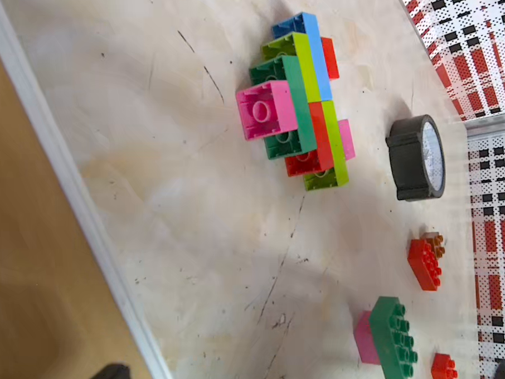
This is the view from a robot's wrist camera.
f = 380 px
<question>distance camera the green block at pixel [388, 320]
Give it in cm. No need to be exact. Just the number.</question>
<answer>33</answer>
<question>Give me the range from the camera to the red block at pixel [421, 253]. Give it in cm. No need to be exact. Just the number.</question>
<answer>48</answer>
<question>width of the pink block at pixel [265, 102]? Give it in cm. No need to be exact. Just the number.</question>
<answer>4</answer>
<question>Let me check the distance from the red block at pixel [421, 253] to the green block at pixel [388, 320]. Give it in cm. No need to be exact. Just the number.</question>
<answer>17</answer>
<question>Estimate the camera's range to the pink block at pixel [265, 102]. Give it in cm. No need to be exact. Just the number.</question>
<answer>25</answer>
